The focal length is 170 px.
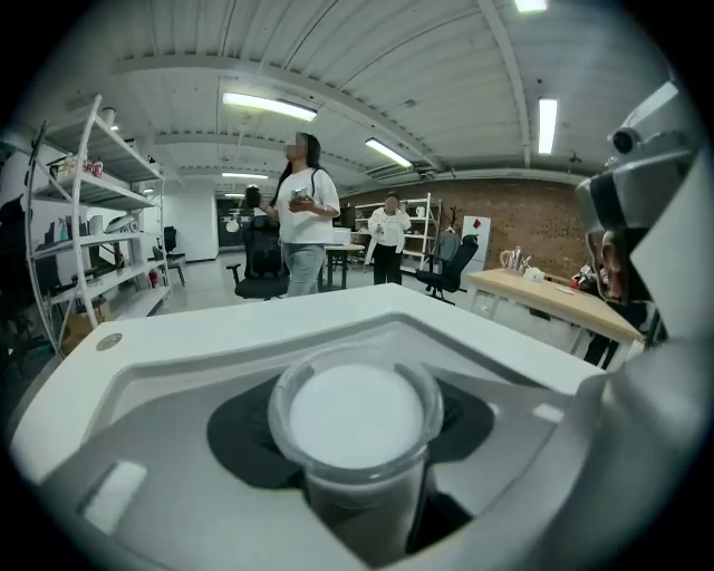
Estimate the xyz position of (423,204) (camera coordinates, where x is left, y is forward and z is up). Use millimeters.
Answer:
(-1377, 3105, 1622)

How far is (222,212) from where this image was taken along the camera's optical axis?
14.422 feet

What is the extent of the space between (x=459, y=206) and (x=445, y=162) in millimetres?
930

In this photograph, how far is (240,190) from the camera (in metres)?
4.213

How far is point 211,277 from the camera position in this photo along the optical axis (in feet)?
8.069

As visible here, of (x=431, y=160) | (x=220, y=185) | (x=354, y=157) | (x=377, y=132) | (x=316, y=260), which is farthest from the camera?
(x=220, y=185)

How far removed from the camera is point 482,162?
2.214 meters

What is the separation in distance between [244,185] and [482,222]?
608.0 cm

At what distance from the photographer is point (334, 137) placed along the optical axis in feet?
7.381

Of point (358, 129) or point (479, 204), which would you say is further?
point (479, 204)

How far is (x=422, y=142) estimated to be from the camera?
6.985 feet

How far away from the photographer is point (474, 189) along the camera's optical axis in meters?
2.507

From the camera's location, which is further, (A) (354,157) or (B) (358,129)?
(A) (354,157)

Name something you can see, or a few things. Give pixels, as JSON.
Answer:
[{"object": "brick wall", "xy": [524, 222]}]

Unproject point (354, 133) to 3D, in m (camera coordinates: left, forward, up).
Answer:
(0.024, 2.105, 2.362)

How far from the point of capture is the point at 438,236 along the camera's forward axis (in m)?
3.166

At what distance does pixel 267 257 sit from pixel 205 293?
129.4 centimetres

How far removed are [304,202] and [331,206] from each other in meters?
0.193
